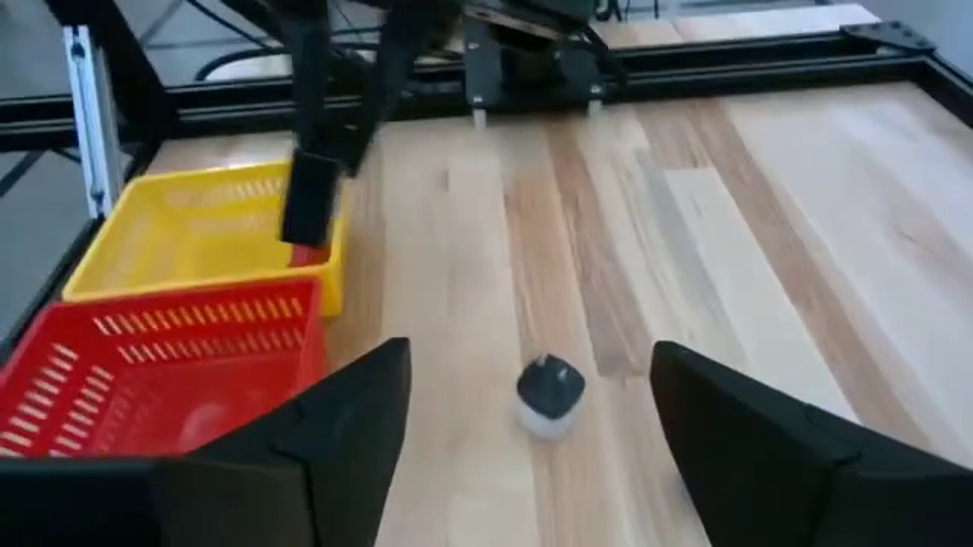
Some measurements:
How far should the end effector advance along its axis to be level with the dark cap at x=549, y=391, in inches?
4.4 inches along the approach axis.
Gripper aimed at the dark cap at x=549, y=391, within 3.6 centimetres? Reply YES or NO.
NO
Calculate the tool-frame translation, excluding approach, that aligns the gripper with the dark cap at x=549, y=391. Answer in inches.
It's 0.7 inches right and 3.2 inches down.
